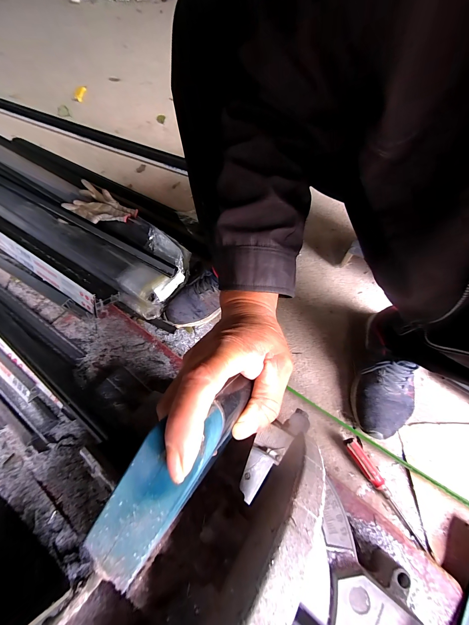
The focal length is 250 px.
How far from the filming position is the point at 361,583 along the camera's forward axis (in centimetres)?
32.0

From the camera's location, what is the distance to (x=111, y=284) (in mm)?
631

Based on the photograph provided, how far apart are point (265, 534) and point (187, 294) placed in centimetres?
49.6

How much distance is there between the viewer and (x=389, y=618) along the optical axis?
302 mm

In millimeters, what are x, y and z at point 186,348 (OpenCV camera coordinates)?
(-115, 86, 593)

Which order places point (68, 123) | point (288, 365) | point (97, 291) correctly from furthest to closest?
point (68, 123) → point (97, 291) → point (288, 365)

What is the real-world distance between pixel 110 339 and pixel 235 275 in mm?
442

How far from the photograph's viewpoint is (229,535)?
22.0cm

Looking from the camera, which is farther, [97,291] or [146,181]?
[146,181]

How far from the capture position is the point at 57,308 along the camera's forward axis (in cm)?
65.9

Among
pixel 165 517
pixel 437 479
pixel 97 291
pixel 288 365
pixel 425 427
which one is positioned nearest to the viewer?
pixel 165 517

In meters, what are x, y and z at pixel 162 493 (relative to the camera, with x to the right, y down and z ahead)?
(-0.040, 0.100, 0.137)

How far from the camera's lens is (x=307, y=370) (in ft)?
1.835

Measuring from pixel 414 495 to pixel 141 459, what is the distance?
52.4cm

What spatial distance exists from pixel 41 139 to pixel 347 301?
129.9 cm

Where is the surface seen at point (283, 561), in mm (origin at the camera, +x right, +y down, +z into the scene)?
(29, 145, 145)

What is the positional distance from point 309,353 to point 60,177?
99.8 centimetres

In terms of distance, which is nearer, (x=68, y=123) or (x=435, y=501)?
(x=435, y=501)

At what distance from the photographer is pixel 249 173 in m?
0.237

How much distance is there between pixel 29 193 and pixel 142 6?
2109 mm

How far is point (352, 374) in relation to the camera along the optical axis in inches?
21.75

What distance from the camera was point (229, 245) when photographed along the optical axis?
0.258 m

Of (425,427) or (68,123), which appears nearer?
(425,427)
